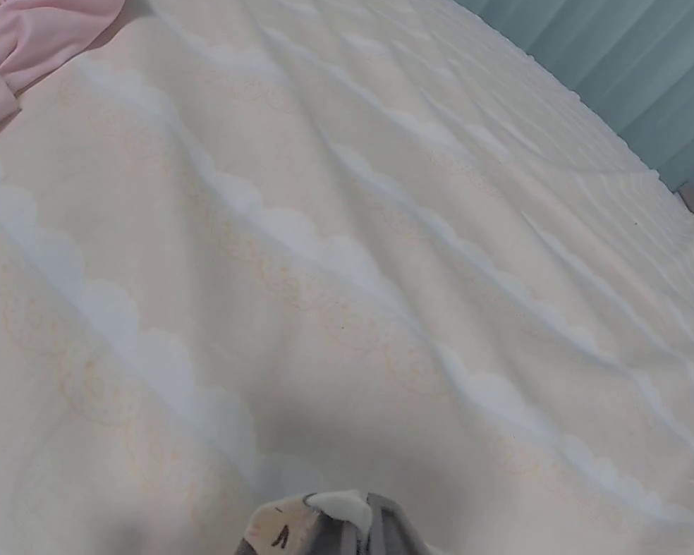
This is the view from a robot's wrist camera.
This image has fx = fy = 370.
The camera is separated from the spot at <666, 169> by 104 centimeters.
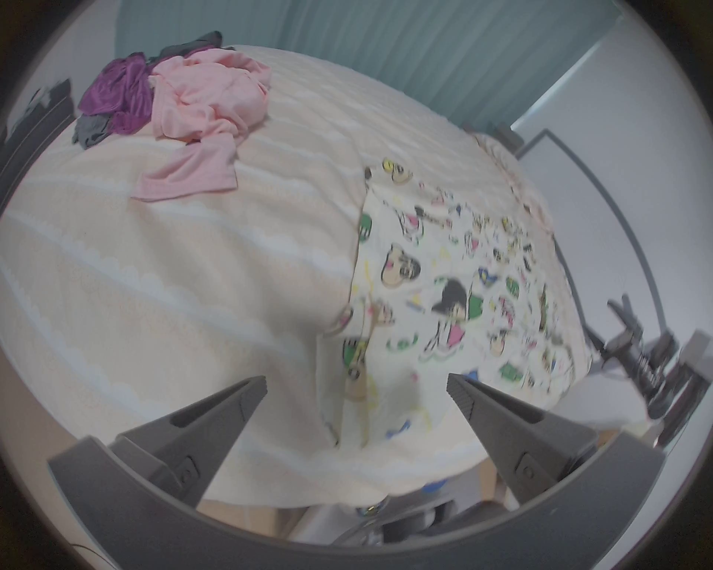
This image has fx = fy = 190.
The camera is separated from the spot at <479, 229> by 32 centimeters.
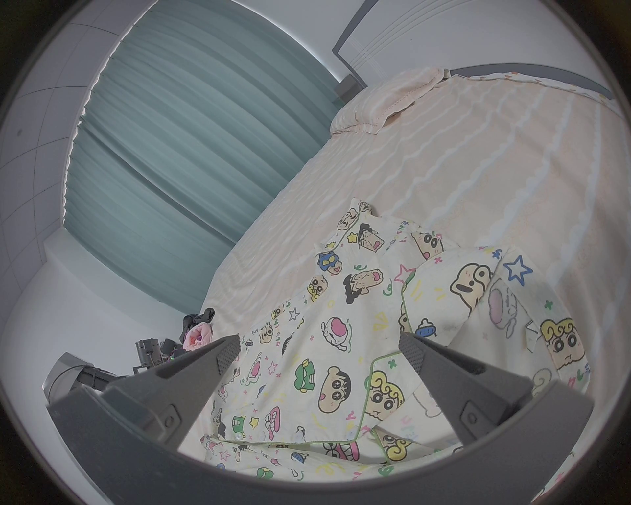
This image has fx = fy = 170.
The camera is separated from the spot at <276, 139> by 122 centimeters.
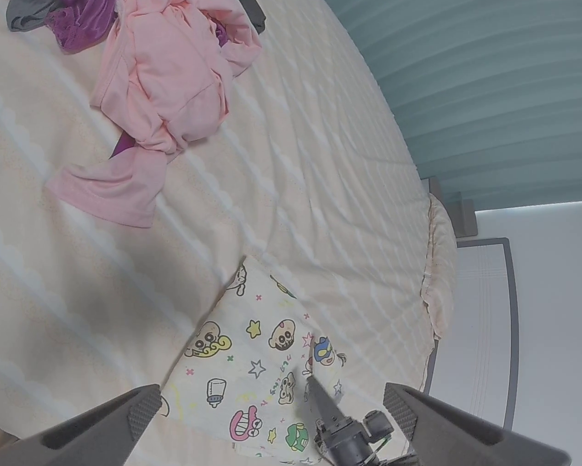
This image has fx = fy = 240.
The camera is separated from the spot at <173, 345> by 21 centimeters.
